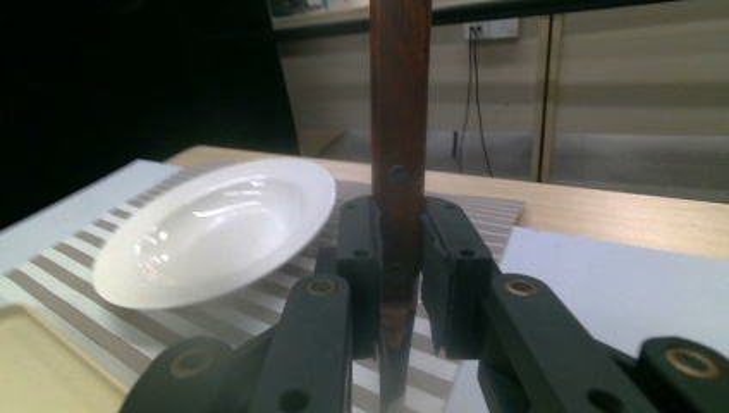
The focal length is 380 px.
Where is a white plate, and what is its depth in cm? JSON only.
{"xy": [229, 226], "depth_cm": 36.6}
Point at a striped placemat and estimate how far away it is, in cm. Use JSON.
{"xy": [122, 336], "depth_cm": 27.5}
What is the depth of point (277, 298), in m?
0.278
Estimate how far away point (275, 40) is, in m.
1.259
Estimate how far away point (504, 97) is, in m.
1.327
